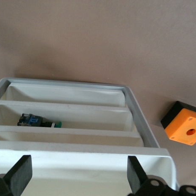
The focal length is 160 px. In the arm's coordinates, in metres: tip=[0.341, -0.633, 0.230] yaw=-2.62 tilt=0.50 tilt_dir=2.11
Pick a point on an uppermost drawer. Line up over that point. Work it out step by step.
Uppermost drawer: at (68, 169)
Spot straight below the gripper: (80, 150)
Offset right in the image ≈ -0.017 m
Offset up in the image ≈ -0.031 m
Image right, in the arm's axes = (cos(yaw), sin(yaw)) = (cos(-2.62), sin(-2.62)) = (-0.867, -0.498)
Image up, in the arm's axes = (-sin(yaw), cos(yaw)) = (0.498, -0.867)
Move = offset right · image right + offset up · image up = -0.017 · (-0.867, -0.498) + (-0.031) · (0.498, -0.867) = (-0.001, 0.035) m
New position = tip + move = (0.341, -0.633) + (-0.001, 0.035) = (0.340, -0.598) m
Length of the move = √((-0.001)² + 0.035²) = 0.035 m
Lined up already (within 0.02 m)? 0.035 ≥ 0.02, so no
